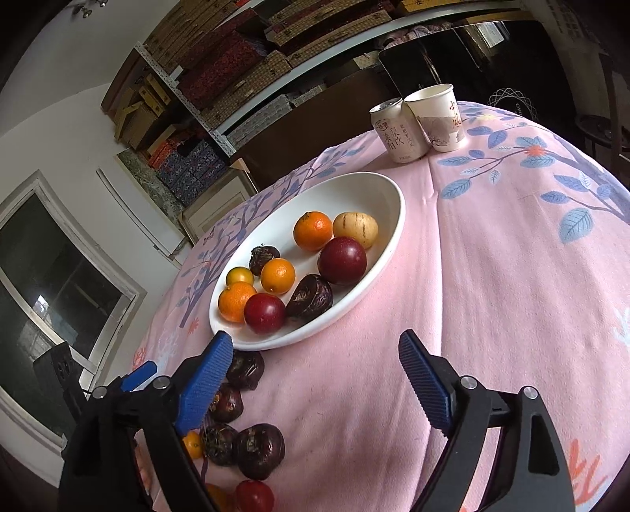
Input: Determine whether the surface at (128, 200) is positioned at a distance of less than 0.6 meters from the camera. (yes/no)
Output: no
Input: Determine whether the surface at (452, 153) is positioned at a distance of less than 0.4 meters from the camera. (yes/no)
Output: yes
Input: Determine whether the surface at (404, 261) is positioned at a distance of less than 0.29 meters from the camera. (yes/no)
Output: yes
Input: Determine whether the surface at (150, 390) is positioned at a distance of less than 0.04 meters from the camera. (yes/no)
Output: no
Input: Determine whether the surface at (373, 234) is positioned at a distance of less than 0.1 meters from the camera. (yes/no)
Output: no
Input: Determine whether the surface at (398, 324) is positioned at a distance of less than 0.31 meters from the camera. (yes/no)
Output: yes
